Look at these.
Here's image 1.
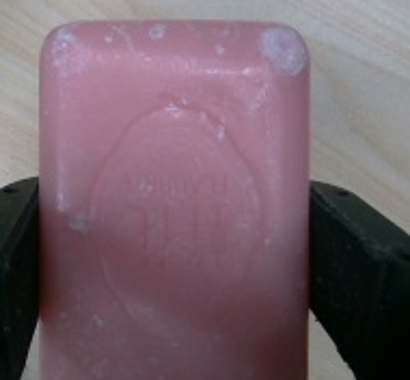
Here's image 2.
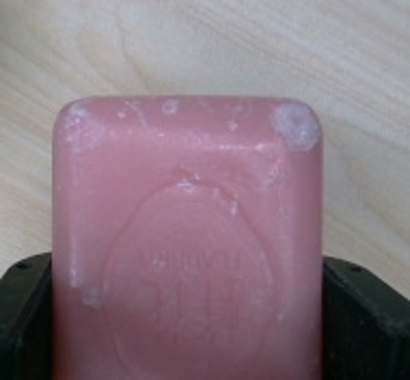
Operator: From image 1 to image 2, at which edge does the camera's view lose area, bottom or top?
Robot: Bottom
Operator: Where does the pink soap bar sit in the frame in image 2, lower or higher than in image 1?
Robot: Lower
